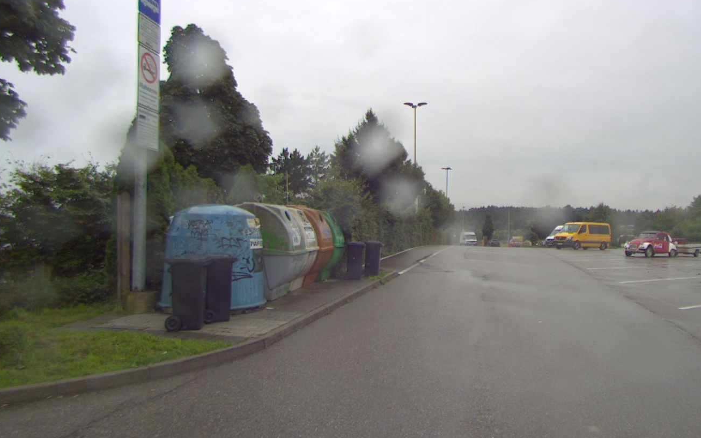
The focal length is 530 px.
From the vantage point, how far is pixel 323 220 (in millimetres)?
12225

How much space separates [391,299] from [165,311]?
13.0ft

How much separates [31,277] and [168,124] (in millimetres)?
7247

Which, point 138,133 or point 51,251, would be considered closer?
point 138,133

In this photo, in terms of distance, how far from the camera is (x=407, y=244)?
31102 millimetres

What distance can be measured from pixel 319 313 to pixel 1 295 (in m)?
4.71

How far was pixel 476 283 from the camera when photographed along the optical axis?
12844mm

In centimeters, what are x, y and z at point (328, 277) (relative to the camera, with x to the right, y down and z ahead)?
(-51, 133, 1256)

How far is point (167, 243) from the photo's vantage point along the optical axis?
8.13 meters

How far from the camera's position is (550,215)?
210 feet

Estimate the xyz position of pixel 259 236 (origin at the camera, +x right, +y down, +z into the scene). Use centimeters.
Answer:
(-158, 29, 940)

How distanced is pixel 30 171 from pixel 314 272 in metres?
5.99

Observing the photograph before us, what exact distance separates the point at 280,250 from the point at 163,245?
1959 millimetres

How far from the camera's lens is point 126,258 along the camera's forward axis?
906cm

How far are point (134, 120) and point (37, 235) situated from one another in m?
3.61

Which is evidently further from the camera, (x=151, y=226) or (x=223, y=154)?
(x=223, y=154)

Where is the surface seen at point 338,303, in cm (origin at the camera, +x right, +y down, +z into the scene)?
(-20, 146, 955)

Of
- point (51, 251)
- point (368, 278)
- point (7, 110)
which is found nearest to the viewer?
point (7, 110)

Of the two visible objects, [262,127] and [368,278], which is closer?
[368,278]

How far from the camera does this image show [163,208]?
8978mm

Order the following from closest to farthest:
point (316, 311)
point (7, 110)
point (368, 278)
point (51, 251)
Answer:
point (7, 110), point (316, 311), point (51, 251), point (368, 278)

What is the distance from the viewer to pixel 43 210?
10256 mm

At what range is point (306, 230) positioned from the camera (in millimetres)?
10849
